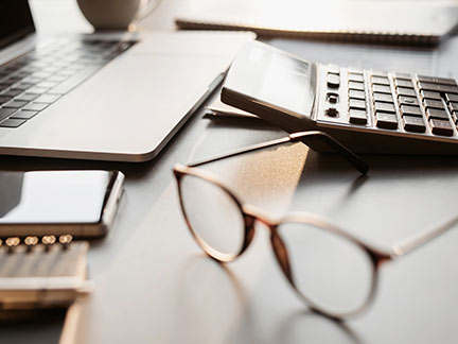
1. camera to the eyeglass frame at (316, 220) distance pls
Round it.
0.31m
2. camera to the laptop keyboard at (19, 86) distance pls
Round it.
0.54m
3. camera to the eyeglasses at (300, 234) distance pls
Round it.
0.32m
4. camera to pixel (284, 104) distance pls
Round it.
0.43m
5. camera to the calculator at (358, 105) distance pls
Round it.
0.44m
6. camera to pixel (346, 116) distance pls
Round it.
0.43m
